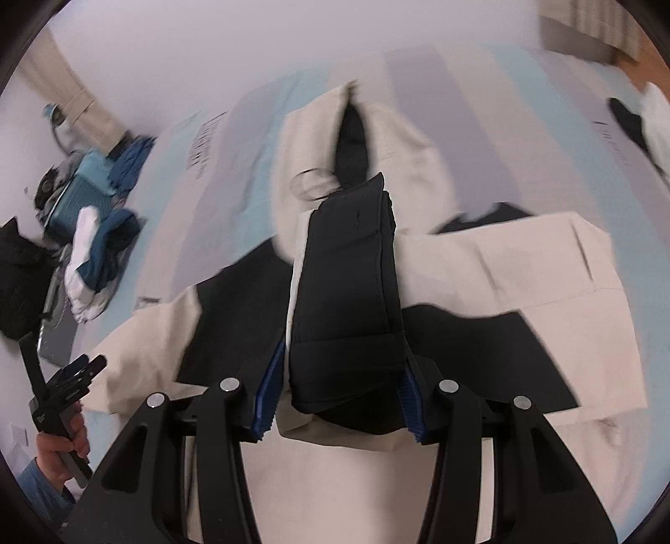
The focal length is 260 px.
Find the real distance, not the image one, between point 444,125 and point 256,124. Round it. 43 centimetres.
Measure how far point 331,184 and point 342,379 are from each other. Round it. 30 centimetres.
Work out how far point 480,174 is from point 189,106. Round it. 96 centimetres.
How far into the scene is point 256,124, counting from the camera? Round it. 53 centimetres.
